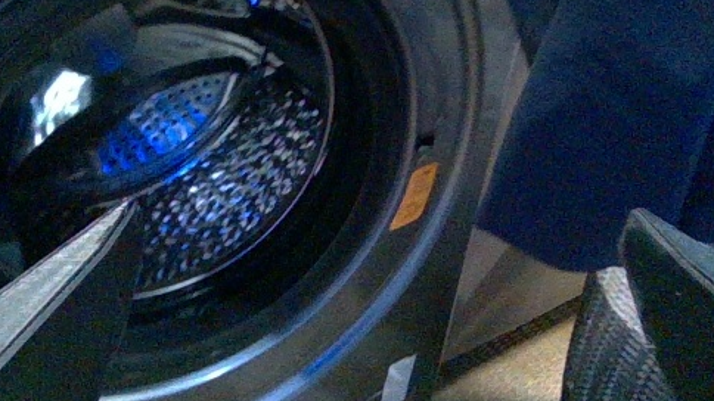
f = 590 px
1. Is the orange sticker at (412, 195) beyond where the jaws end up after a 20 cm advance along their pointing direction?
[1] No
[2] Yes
[2]
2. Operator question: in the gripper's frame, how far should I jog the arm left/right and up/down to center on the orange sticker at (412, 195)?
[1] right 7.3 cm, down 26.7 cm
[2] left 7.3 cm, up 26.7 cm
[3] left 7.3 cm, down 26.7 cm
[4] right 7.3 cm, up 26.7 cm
[1]
